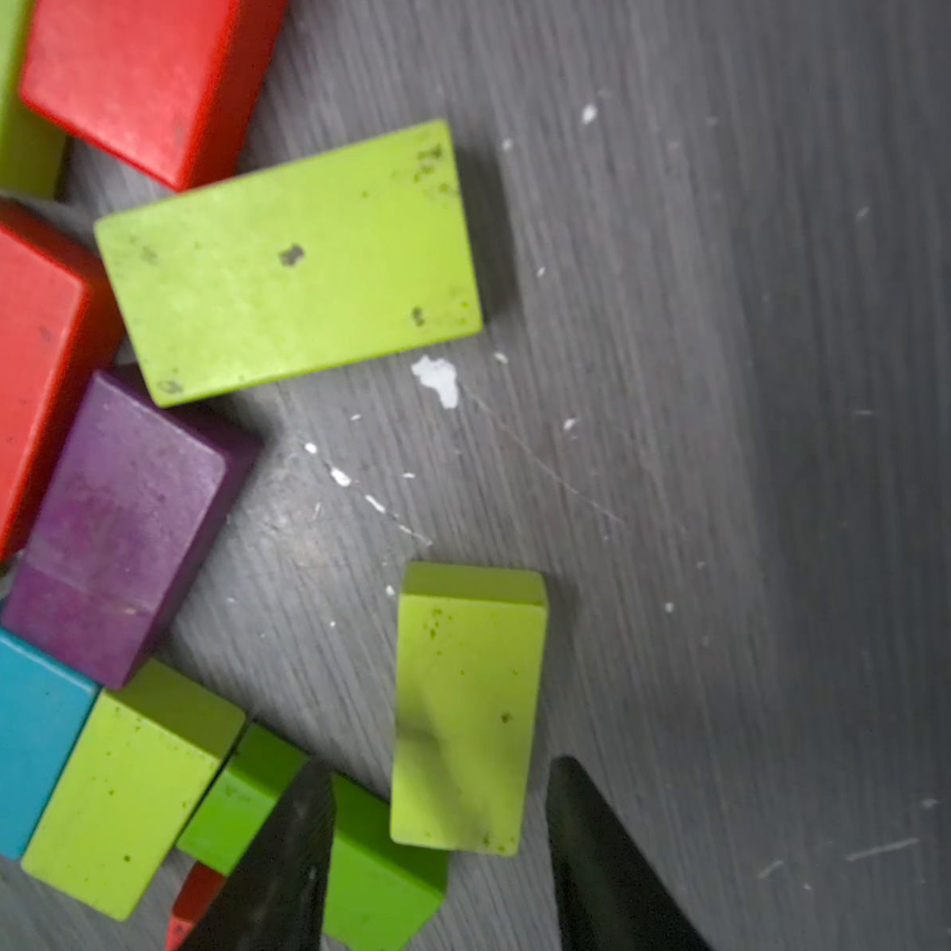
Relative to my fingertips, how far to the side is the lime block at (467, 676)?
0.3 cm to the right or so.

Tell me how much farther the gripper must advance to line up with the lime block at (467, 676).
1.7 cm ahead.

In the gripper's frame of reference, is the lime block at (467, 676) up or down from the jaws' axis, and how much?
Target offset 0.7 cm up.

